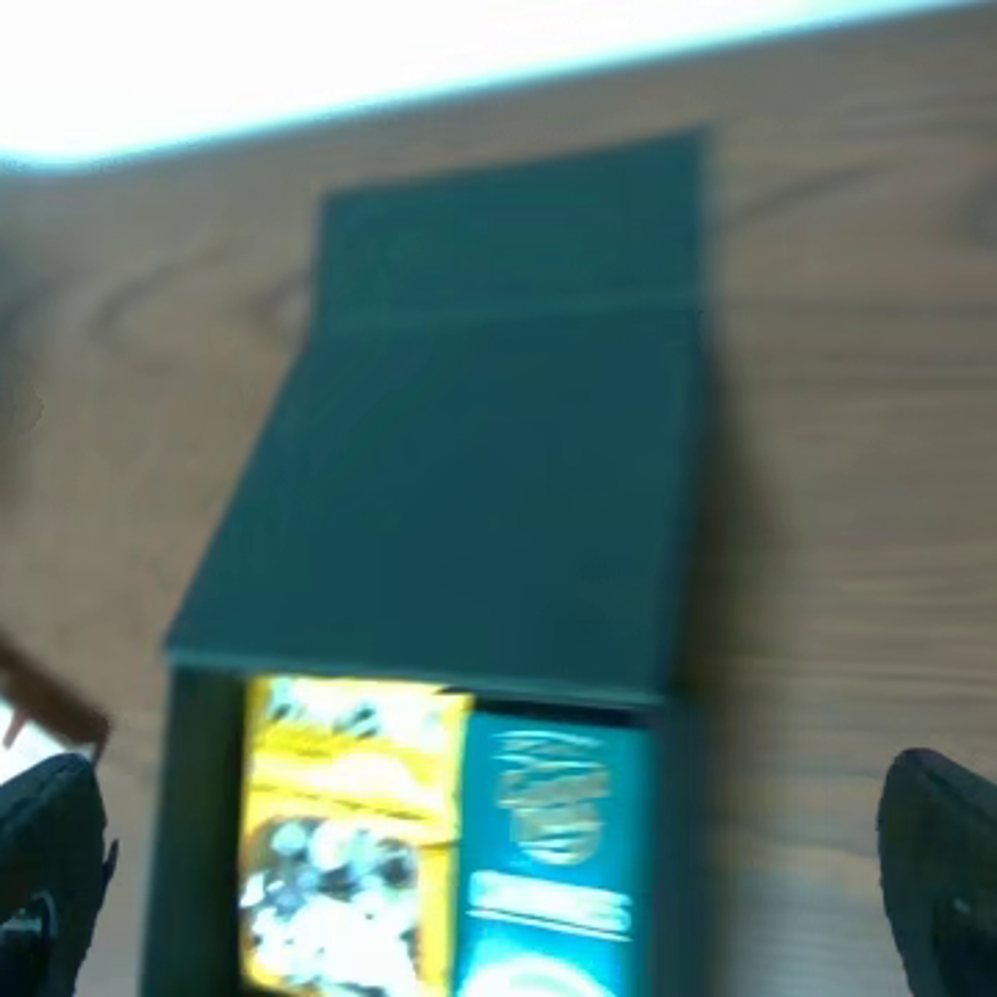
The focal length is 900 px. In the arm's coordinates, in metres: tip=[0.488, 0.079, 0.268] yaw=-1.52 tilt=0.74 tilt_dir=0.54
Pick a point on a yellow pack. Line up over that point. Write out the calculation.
Yellow pack: at (355, 743)
Where the gripper would land: (767, 728)
Error right in the image ≈ -0.161 m
Error up in the image ≈ -0.008 m
Image right, in the arm's axes = (cos(yaw), sin(yaw)) = (cos(-1.52), sin(-1.52)) = (0.051, -0.999)
Image up, in the arm's axes = (-sin(yaw), cos(yaw)) = (0.999, 0.051)
Move = error right × image right + error up × image up = -0.161 × (0.051, -0.999) + (-0.008) × (0.999, 0.051) = (-0.016, 0.160) m
Target = tip + move = (0.488, 0.079) + (-0.016, 0.160) = (0.472, 0.239) m
Distance to move = √((-0.016)² + 0.160²) = 0.161 m
Lined up to begin with (within 0.02 m)? 0.161 ≥ 0.02, so no
